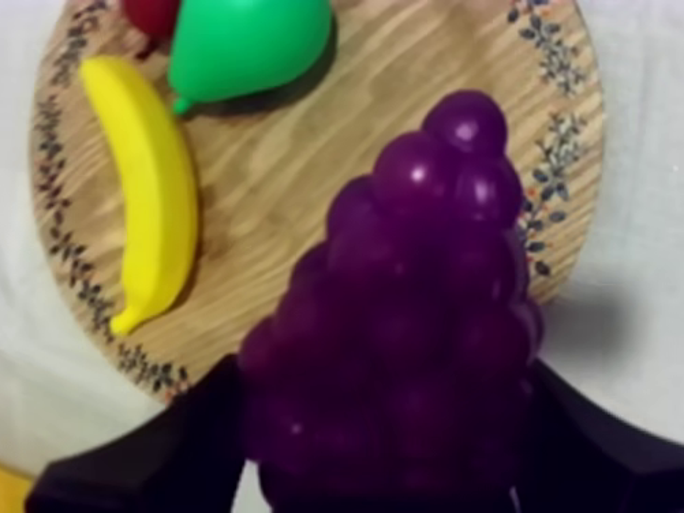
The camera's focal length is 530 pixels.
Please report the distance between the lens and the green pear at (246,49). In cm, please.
Around 20.8 centimeters.

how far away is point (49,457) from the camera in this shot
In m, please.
Looks like 0.333 meters.

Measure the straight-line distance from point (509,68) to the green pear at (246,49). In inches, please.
Roughly 4.6 inches in a straight line.

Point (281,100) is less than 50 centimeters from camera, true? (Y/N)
Y

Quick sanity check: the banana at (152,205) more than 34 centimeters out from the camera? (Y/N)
N

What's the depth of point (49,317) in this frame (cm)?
Roughly 31.7 centimeters from the viewpoint.

